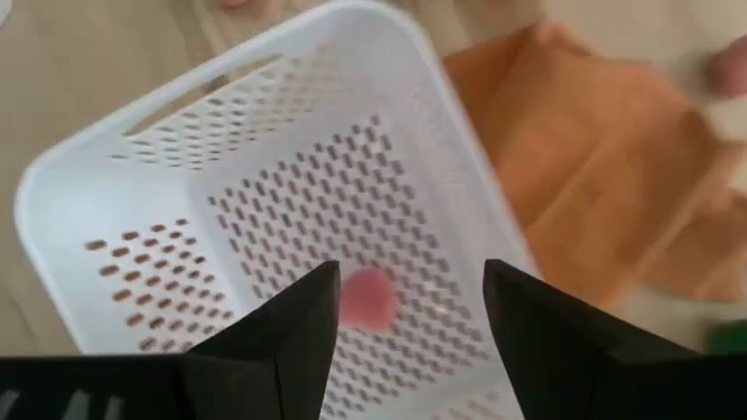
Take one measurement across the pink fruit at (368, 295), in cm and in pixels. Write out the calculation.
Physical size ≈ 3.3 cm
Endpoints: (368, 268), (368, 331)
Size in pixels = 331 − 268 = 63 px
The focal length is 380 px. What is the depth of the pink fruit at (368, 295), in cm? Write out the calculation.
Depth = focal length × physical size / size in pixels = 380 × 3.3 / 63 = 19.9 cm
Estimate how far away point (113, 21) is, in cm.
21.1
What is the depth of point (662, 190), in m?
0.193
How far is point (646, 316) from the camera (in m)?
0.214
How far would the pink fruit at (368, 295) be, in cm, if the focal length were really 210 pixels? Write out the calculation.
Depth = focal length × physical size / size in pixels = 210 × 3.3 / 63 = 11.0 cm
